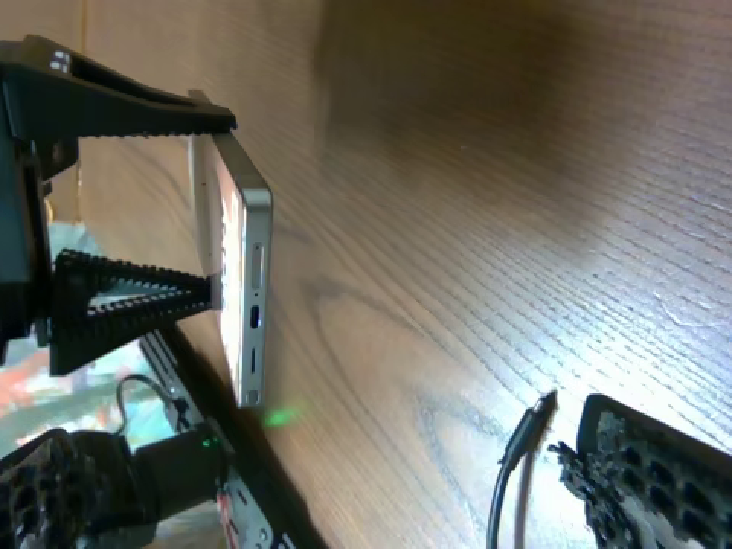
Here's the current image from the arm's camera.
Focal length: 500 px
You point straight at the phone @ column 238, row 180 after moving 2.0 centimetres to the left and 3.7 centimetres up.
The forward offset of the phone @ column 238, row 180 from the gripper's fingertips along the tool axis is 6.3 centimetres.
